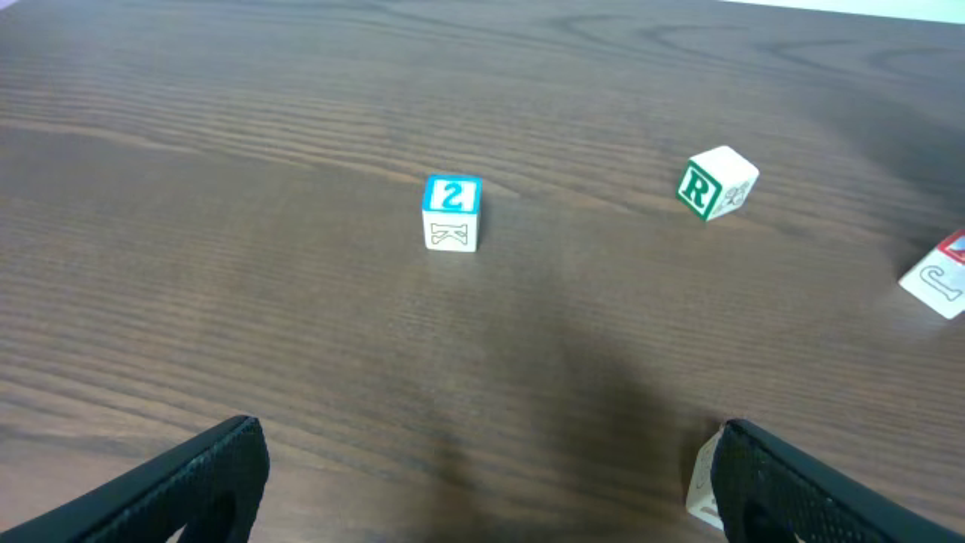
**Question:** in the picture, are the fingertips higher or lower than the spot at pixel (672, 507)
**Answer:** Higher.

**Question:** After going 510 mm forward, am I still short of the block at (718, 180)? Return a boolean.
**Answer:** False

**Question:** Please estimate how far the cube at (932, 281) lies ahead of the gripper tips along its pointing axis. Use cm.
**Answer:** About 16.5 cm.

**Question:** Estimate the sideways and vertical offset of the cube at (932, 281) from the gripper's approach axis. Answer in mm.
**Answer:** 244 mm to the right, then 49 mm down.

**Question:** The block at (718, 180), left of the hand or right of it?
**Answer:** Right.

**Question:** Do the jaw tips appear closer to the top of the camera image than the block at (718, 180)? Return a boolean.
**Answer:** False.

